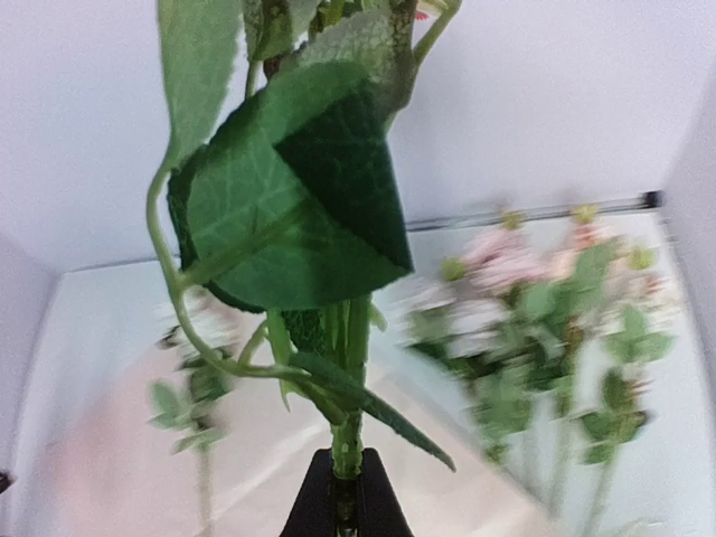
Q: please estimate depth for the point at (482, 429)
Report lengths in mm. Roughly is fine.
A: 361
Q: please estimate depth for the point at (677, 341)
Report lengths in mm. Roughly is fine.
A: 343
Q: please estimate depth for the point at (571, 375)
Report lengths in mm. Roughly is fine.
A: 364
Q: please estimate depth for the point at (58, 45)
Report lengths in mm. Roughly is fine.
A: 254
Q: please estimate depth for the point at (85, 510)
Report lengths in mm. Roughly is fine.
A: 396
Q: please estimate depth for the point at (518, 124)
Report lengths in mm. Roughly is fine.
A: 373
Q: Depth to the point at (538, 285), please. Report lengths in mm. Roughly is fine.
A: 365
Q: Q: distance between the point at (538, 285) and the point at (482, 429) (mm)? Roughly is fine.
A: 160
